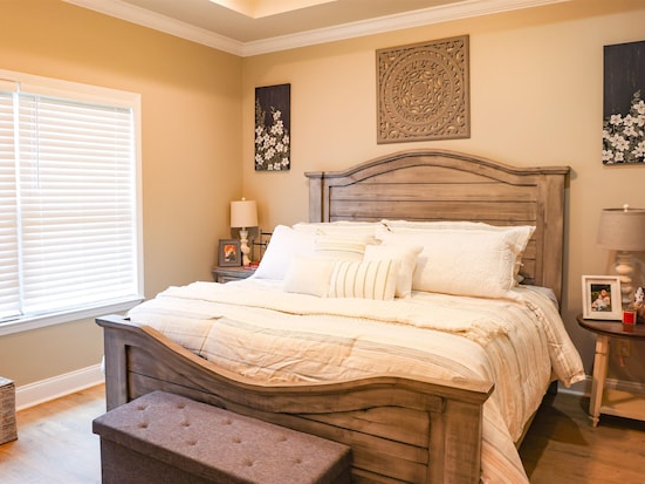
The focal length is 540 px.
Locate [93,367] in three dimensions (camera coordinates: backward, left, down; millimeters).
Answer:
(-3618, 1550, 846)

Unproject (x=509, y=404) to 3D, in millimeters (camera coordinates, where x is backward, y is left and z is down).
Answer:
(-2114, -737, 640)

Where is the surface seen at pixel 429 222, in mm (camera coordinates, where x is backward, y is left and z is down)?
(-3772, -748, -140)

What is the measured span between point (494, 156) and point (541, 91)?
1.60 ft

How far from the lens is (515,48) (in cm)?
351

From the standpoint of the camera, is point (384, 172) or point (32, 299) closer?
point (32, 299)

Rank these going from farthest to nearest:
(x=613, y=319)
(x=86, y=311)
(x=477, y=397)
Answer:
1. (x=86, y=311)
2. (x=613, y=319)
3. (x=477, y=397)

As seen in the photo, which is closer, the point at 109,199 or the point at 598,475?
the point at 598,475

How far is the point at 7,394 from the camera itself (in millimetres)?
2780

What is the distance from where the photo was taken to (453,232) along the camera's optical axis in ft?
10.8

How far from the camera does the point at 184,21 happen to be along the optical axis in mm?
3993

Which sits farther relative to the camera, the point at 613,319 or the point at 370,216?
the point at 370,216

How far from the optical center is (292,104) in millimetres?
4460

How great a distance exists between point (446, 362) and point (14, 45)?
9.76ft

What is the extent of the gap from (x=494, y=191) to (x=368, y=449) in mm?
2197

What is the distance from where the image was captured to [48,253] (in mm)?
3354

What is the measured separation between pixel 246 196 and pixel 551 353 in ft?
9.49

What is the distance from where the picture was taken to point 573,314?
11.3 ft

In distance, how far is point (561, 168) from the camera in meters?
3.30

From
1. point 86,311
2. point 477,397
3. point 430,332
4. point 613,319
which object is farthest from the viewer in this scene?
point 86,311

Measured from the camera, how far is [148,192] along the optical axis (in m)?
3.93

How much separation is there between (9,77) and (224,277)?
206 centimetres

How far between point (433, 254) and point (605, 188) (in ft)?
3.85
